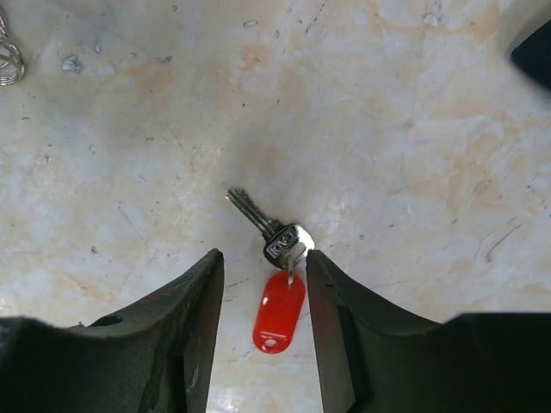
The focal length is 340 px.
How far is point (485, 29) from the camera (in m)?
0.16
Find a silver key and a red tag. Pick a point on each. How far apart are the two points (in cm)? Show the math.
Silver key: at (289, 240), depth ≈ 17.4 cm
Red tag: at (281, 300), depth ≈ 17.9 cm
Difference in the image plane ≈ 3.3 cm
Depth difference = 17.9 - 17.4 = 0.5 cm
Distance = √(difference in the image plane² + depth difference²) = √(3.3² + 0.5²) = 3.3 cm
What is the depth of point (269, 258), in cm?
17.5
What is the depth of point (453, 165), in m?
0.17
